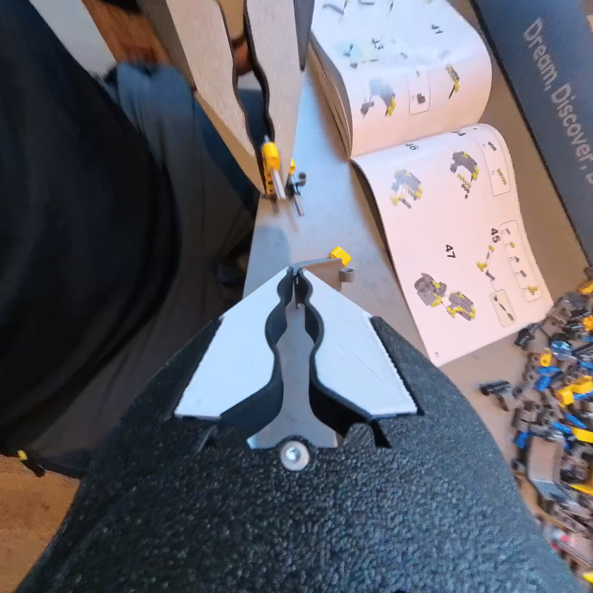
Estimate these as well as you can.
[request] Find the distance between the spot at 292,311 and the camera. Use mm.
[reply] around 187 millimeters
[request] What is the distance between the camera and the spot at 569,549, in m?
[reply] around 0.184 meters
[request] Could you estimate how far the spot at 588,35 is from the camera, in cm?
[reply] around 17.6 centimeters
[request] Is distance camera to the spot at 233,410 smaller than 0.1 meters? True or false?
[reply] true
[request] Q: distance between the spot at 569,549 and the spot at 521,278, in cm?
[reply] around 20.6 centimeters
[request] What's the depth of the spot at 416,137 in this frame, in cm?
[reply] around 21.0 centimeters
